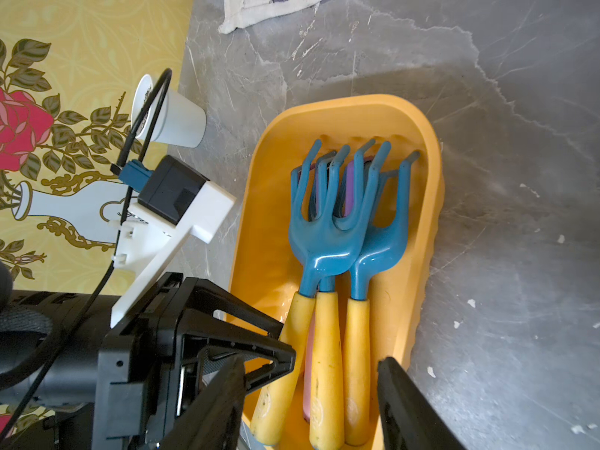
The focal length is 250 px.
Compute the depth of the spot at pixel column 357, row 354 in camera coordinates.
19.2 cm.
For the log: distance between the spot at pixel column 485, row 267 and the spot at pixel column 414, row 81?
14.7 cm.
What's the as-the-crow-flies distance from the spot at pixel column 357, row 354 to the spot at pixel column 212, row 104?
42.1 cm.
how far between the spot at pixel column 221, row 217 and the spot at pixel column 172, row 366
8.2 cm.
